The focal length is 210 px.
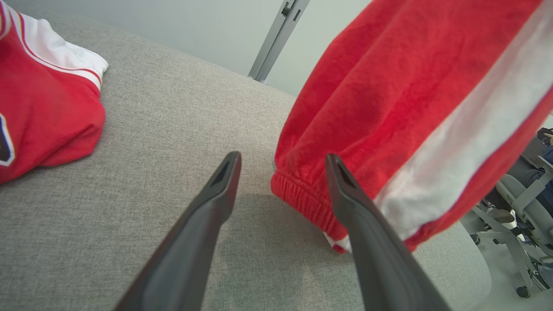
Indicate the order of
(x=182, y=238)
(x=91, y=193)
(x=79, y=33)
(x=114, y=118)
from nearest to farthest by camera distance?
(x=182, y=238)
(x=91, y=193)
(x=114, y=118)
(x=79, y=33)

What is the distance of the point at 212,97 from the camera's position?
0.950ft

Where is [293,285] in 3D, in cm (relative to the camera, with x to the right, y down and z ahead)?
(1.6, 11.8, 18.0)

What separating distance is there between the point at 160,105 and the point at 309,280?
0.231 metres

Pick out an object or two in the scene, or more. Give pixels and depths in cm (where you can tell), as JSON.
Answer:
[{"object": "elastic waistband", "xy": [303, 201]}, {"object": "jersey", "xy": [43, 104], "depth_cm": 14.2}]

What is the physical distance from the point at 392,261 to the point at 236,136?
0.718 feet

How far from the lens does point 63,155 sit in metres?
0.142

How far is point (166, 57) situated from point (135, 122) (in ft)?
0.517

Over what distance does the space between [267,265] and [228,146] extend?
0.421 feet

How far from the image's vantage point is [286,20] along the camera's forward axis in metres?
0.597

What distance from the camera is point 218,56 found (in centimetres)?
60.0

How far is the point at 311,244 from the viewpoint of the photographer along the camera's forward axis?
214 millimetres

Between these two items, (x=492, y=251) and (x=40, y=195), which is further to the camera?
(x=492, y=251)

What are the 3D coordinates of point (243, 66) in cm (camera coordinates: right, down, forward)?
(-9.5, -25.6, 65.0)

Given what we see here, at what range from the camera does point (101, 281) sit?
120 millimetres

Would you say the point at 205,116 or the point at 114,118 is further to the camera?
the point at 205,116

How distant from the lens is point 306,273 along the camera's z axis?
192mm

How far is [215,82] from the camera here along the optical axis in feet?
1.059
